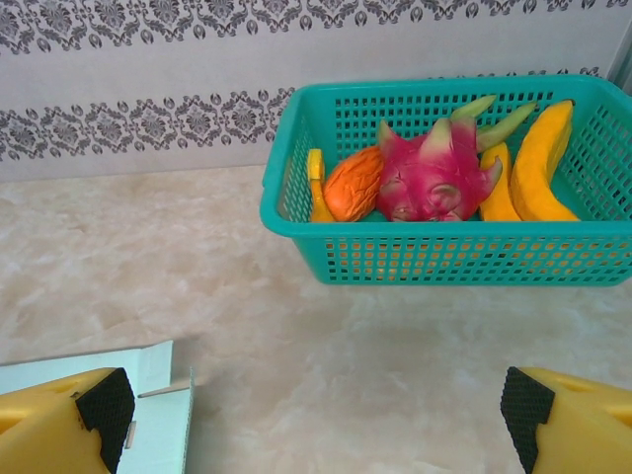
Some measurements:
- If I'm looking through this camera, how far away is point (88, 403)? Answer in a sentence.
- Relative to the camera, point (88, 403) sits at a depth of 3.0 inches.
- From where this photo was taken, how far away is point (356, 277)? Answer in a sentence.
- The depth of point (356, 277) is 14.1 inches.
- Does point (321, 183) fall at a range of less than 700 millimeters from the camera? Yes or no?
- Yes
